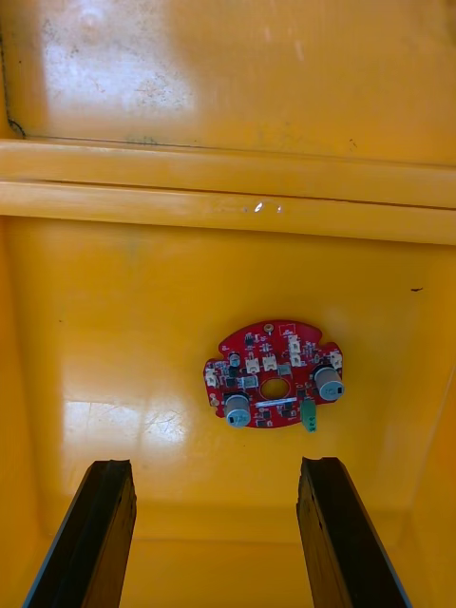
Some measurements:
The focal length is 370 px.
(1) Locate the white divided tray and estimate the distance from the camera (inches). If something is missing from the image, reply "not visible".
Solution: not visible
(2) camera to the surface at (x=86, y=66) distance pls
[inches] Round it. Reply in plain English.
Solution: Looks like 8 inches.
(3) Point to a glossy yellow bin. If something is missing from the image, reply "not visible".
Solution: (x=229, y=180)
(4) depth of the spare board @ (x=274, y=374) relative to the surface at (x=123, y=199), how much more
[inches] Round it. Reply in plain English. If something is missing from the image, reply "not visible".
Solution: Estimated 4 inches.
